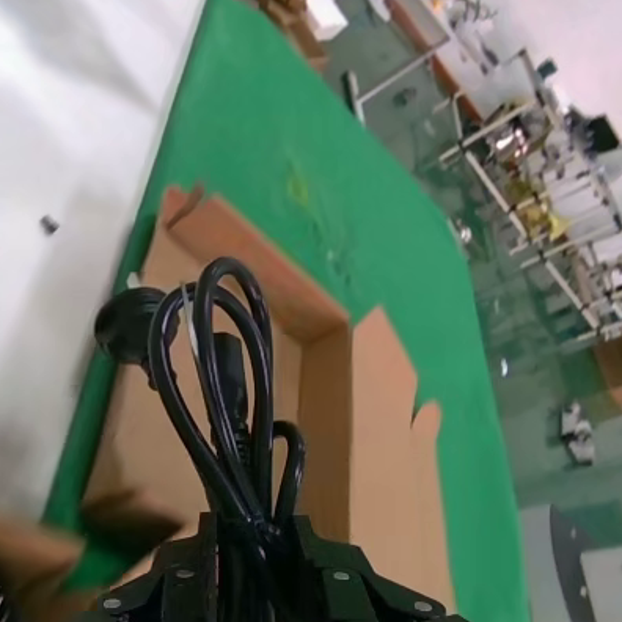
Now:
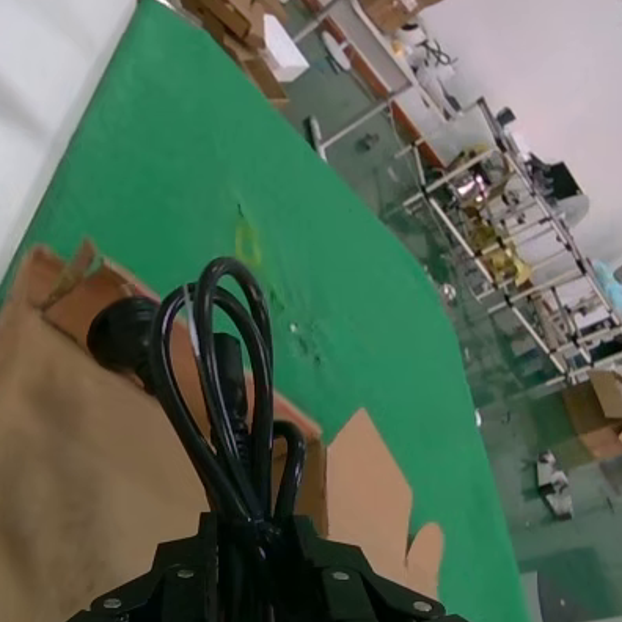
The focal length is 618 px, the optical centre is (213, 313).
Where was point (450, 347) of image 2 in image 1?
[461, 281]
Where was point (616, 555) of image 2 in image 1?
out of view
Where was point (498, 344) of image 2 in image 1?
[531, 300]
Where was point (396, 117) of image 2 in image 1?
[436, 69]
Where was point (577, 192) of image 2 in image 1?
[618, 145]
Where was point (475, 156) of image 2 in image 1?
[514, 109]
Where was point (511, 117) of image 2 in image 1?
[552, 68]
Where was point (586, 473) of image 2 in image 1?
[614, 427]
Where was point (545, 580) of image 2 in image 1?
[559, 513]
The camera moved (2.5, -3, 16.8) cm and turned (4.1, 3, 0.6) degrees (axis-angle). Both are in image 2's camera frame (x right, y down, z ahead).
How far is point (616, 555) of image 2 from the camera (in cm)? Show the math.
In image 1: out of view, so can't triangulate
Estimated depth ≈ 384.4 cm
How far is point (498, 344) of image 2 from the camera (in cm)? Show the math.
In image 1: (531, 300)
Lens distortion: small
Corrected for the turn = (531, 300) rotated by (-4.1, -3, -0.6) degrees = (491, 341)
Parallax in x = 491 - 498 = -7 px, too small to triangulate
Estimated depth ≈ 422.5 cm
